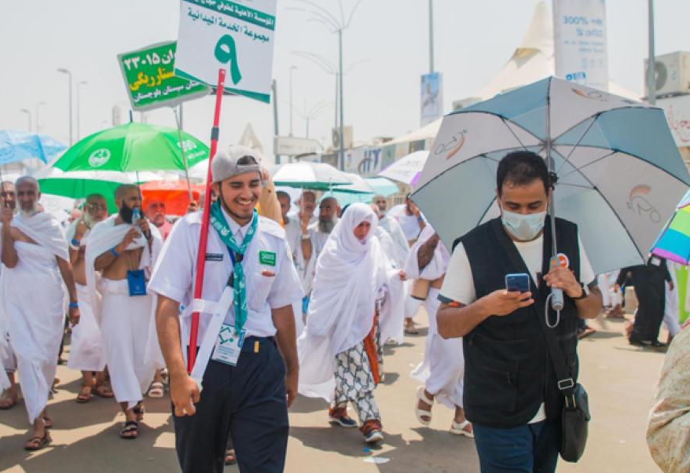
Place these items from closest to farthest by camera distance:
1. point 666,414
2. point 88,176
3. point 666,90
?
1. point 666,414
2. point 88,176
3. point 666,90

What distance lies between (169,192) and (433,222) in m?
6.20

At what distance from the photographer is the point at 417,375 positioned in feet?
21.7

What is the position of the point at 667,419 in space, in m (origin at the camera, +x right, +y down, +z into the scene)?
(0.90, 0.51, 2.16)

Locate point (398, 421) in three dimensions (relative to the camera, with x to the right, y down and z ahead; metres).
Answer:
(0.45, 1.57, 6.52)

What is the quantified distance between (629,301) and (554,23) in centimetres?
464

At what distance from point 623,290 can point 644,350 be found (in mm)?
1741

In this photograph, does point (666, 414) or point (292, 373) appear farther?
point (292, 373)

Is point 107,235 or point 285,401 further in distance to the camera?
point 107,235

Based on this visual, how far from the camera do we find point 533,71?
1904 centimetres

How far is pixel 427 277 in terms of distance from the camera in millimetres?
6232

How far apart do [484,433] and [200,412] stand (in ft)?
3.88

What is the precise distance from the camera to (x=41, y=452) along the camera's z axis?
5657 millimetres

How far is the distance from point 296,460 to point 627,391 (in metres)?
3.60

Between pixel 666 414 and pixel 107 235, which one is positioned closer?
pixel 666 414

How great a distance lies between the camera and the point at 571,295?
2991mm

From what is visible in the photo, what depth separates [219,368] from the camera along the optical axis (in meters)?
3.27

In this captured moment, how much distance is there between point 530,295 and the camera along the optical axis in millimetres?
2883

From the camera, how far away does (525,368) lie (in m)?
3.02

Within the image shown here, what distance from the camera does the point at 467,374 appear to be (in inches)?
126

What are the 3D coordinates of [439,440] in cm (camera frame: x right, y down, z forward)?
(73, 158, 596)

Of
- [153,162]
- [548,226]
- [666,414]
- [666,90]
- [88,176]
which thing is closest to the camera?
[666,414]

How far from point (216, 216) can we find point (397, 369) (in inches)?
223
